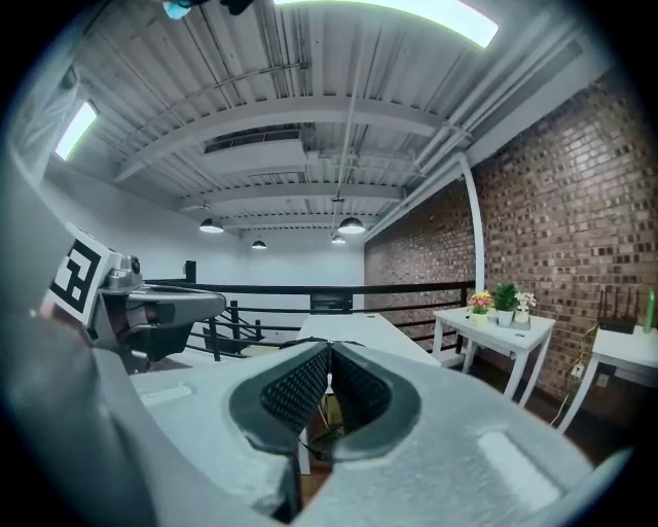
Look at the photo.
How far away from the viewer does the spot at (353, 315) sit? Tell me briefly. Seen from the camera, the spot at (353, 315) lies at a depth of 125.9 centimeters.
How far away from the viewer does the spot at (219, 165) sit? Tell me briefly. Seen from the camera, the spot at (219, 165) lies at a depth of 176.0 centimeters.
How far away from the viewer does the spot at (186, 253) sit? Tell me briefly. Seen from the camera, the spot at (186, 253) lies at a depth of 348.4 centimeters.
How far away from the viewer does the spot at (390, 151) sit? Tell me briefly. Seen from the camera, the spot at (390, 151) lies at a depth of 202.3 centimeters.
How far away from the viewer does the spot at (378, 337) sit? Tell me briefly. Seen from the camera, the spot at (378, 337) lies at a depth of 80.8 centimeters.
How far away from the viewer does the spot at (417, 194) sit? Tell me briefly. Seen from the camera, the spot at (417, 194) lies at a depth of 252.8 centimeters.
